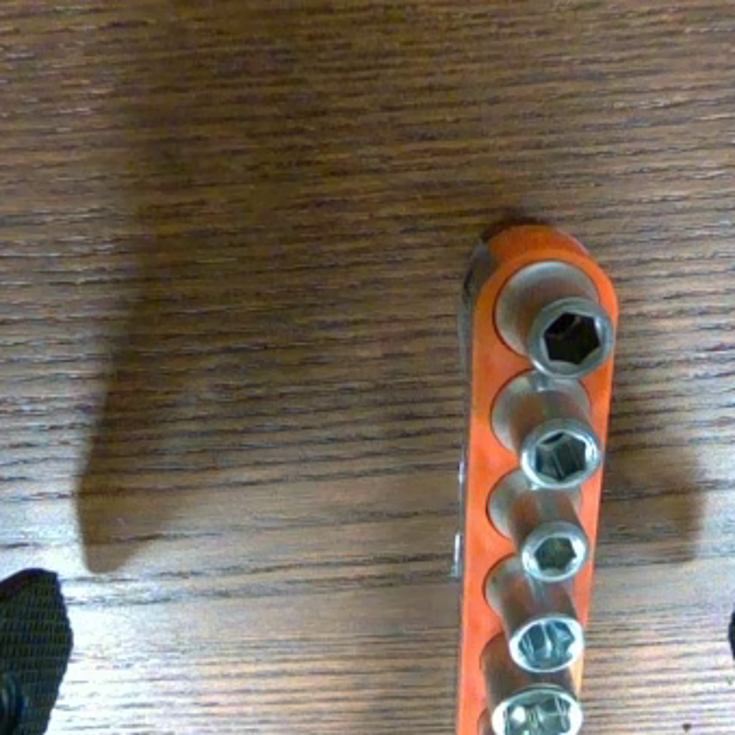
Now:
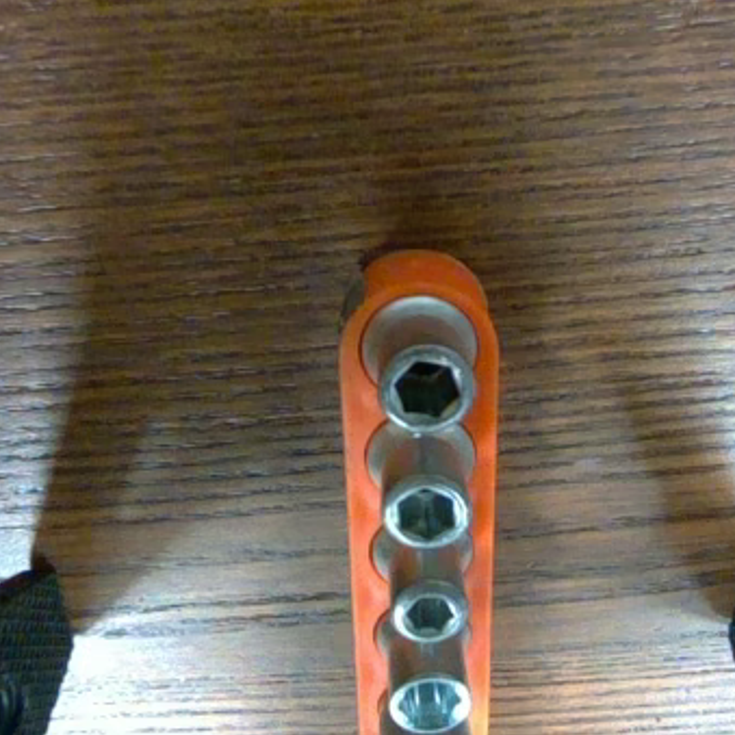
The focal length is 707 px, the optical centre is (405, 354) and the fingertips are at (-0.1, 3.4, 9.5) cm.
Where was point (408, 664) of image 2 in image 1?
[523, 607]
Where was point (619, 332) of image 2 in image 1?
[713, 304]
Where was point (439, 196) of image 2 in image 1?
[556, 176]
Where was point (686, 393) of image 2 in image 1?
out of view
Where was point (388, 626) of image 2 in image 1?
[504, 570]
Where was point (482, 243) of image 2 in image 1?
[592, 220]
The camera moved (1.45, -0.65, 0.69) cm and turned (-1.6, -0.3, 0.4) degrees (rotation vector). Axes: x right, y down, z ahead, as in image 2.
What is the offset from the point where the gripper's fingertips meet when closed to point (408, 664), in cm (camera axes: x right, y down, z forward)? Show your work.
In image 1: (523, 607)
Lens distortion: small
With the camera's turn undone = (523, 607) rotated by (1.6, 0.3, -0.4) degrees = (527, 584)
Disparity in x = 527 - 408 = 119 px
Pixels from centre = 527 - 405 = 122 px
Depth = (focal length * move right - pixels from centre * move ahead) / disparity = (707 * 1.45 - 122 * 0.69) / 119 = (1025.15 - 84.18) / 119 = 940.97 / 119 = 7.9 cm
Right of the camera = (x - centre x) * depth / focal length = (408 - 405) * 7.9 / 707 = 0.0 cm
Down from the camera = (y - centre y) * depth / focal length = (664 - 354) * 7.9 / 707 = 3.5 cm
From the fingertips = (right, down, depth) - fingertips = (0.0, 3.5, 7.9) - (-0.1, 3.4, 9.5) = (0.1, 0.1, -1.6) cm
Between the fingers? yes
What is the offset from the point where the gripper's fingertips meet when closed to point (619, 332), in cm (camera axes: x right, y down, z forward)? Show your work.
In image 1: (713, 304)
Lens distortion: small
With the camera's turn undone = (713, 304) rotated by (1.6, 0.3, -0.4) degrees = (718, 282)
Disparity in x = 718 - 619 = 99 px
Pixels from centre = 718 - 405 = 313 px
Depth = (focal length * move right - pixels from centre * move ahead) / disparity = (707 * 1.45 - 313 * 0.69) / 99 = (1025.15 - 215.97) / 99 = 809.18 / 99 = 8.2 cm
Right of the camera = (x - centre x) * depth / focal length = (619 - 405) * 8.2 / 707 = 2.5 cm
Down from the camera = (y - centre y) * depth / focal length = (332 - 354) * 8.2 / 707 = -0.3 cm
From the fingertips = (right, down, depth) - fingertips = (2.5, -0.3, 8.2) - (-0.1, 3.4, 9.5) = (2.6, -3.7, -1.3) cm
Between the fingers? no
